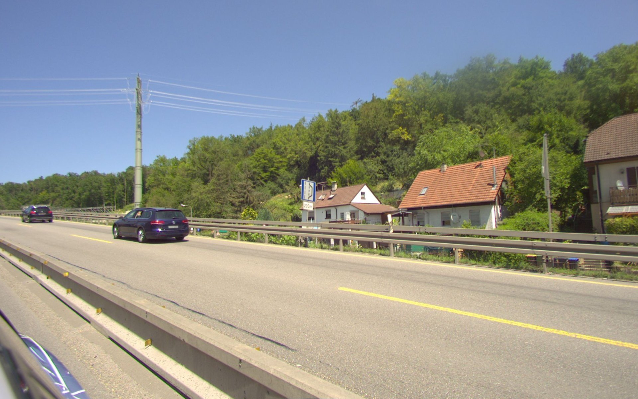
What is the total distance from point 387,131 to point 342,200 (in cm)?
3150

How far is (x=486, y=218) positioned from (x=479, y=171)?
17.9ft

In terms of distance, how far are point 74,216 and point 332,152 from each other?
45579mm

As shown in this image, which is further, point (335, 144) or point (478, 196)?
point (335, 144)

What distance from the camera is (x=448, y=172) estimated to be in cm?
3667

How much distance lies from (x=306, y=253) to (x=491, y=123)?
57.1 metres

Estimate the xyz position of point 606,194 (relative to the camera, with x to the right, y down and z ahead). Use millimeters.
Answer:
(20417, -273, 23130)

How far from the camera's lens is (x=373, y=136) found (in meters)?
75.6

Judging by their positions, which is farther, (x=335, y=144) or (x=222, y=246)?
(x=335, y=144)

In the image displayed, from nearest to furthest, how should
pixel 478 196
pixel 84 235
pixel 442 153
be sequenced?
pixel 84 235 → pixel 478 196 → pixel 442 153

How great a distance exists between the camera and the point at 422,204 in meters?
35.1

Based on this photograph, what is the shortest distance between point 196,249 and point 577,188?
3022 cm

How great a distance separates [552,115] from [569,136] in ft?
11.1

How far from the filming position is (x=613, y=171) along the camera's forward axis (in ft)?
75.1

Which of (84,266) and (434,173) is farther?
(434,173)

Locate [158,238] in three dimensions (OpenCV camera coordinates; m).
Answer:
(-5.96, 1.48, 12.66)

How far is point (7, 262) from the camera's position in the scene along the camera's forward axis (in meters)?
8.71

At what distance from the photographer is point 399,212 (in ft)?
140

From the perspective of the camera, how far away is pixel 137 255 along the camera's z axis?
10314 millimetres

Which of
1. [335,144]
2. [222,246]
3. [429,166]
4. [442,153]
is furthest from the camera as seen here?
[335,144]

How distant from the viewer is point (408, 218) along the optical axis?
4146 cm

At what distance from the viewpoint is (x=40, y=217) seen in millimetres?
28317

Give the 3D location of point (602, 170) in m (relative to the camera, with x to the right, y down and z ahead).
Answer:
(20.34, -1.89, 23.36)
